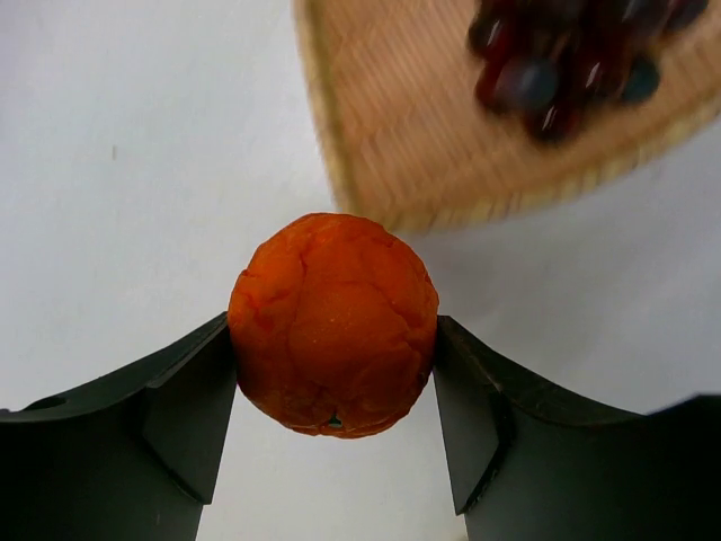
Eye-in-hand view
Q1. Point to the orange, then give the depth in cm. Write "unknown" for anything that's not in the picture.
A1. [335, 321], 10.6 centimeters

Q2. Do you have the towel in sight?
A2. nope

